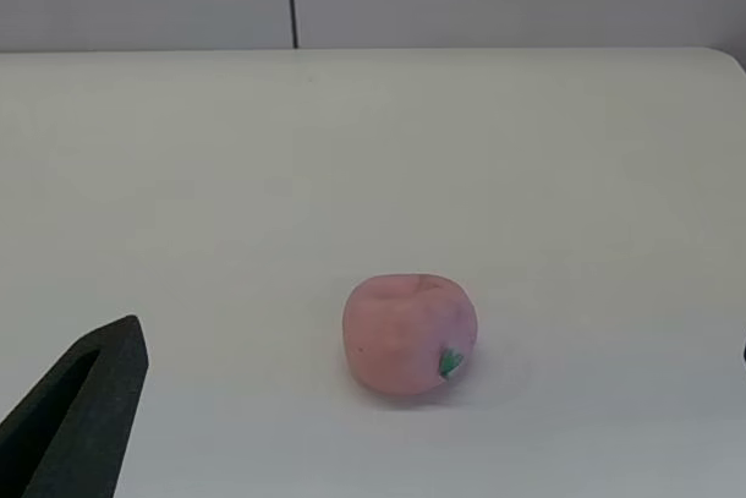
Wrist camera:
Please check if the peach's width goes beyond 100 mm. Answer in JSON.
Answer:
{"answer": false}
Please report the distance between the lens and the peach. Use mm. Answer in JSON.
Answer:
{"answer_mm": 362}
